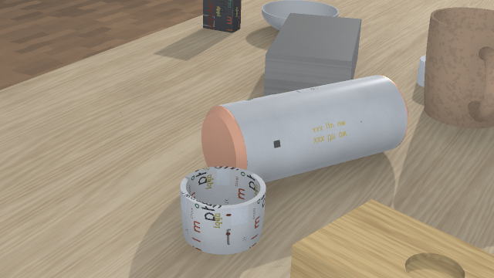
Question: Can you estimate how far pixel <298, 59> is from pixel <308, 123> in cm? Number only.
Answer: 14

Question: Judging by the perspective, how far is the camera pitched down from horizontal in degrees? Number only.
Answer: 25

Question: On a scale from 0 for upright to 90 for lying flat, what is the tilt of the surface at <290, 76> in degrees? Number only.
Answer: 0

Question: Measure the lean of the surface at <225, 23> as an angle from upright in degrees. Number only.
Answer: 0

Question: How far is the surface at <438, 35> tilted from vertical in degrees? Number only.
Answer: 1

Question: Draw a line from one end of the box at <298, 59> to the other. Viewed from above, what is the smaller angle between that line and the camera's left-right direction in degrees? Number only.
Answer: 78

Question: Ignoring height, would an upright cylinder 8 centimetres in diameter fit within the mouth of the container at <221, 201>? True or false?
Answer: false

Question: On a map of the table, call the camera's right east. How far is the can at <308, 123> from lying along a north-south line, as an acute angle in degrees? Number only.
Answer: 59

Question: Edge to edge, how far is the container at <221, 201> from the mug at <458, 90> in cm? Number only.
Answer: 19

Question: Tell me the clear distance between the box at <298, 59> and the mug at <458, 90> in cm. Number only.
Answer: 6

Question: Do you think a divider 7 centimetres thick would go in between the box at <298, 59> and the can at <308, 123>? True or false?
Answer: false

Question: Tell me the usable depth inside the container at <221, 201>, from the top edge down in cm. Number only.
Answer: 3

